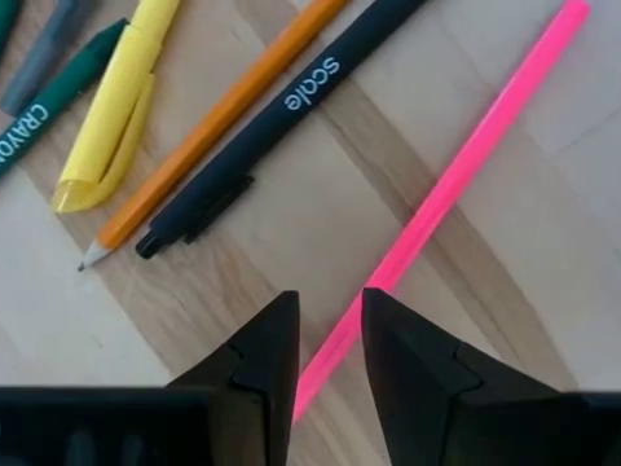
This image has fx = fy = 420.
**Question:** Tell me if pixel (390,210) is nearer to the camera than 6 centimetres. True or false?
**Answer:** false

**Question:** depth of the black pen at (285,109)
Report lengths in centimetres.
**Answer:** 12.0 centimetres

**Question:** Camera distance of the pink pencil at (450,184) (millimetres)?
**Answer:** 120 millimetres

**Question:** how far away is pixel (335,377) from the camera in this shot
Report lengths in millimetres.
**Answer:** 131 millimetres

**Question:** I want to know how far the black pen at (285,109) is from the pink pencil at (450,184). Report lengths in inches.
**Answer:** 2.0 inches

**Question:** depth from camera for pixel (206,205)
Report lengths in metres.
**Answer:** 0.126 metres

